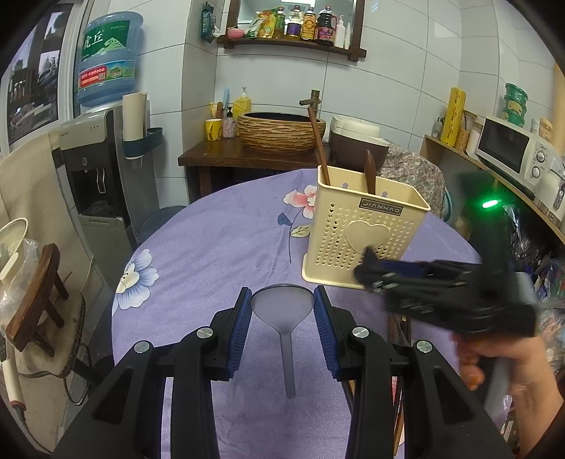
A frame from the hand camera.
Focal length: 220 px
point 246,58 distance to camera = 83.9 centimeters
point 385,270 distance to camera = 17.0 centimeters
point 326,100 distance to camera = 98.5 centimeters
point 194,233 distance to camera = 36.7 centimeters
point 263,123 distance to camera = 70.4 centimeters
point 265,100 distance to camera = 99.3 centimeters
